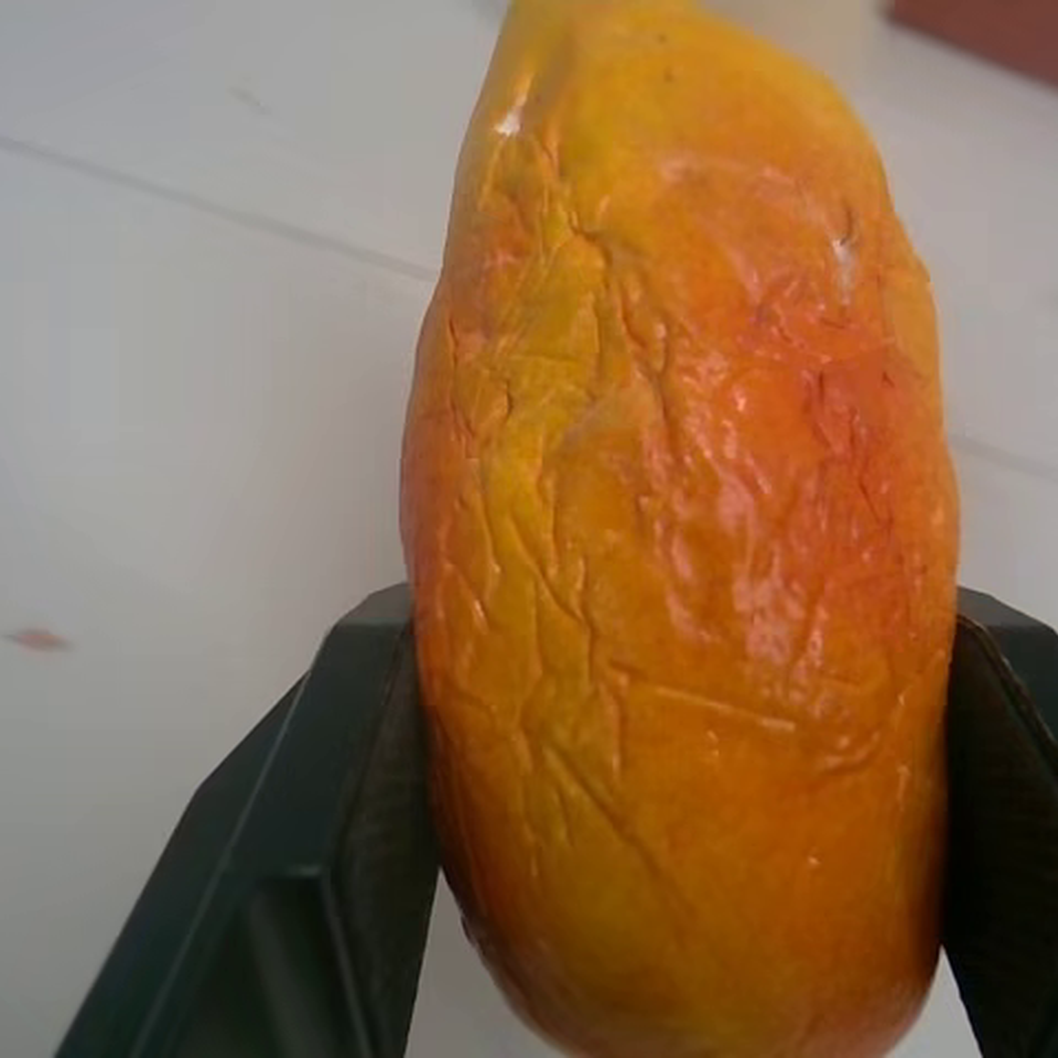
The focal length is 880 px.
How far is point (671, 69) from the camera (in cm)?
7.6
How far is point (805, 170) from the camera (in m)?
0.07
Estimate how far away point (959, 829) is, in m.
0.07
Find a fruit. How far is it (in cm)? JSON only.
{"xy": [679, 552], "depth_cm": 6.1}
